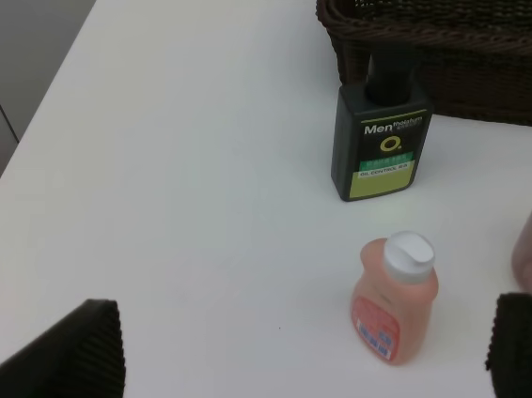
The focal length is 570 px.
Operator: If fog creeps into the image from the bottom edge, which of the dark green bottle at (380, 145) or the pink white-capped bottle at (394, 303) is swallowed first?
Robot: the pink white-capped bottle
Operator: Which side of the frame should the arm head for if it wants to touch the pink white-capped bottle at (394, 303): right or left?
Robot: right
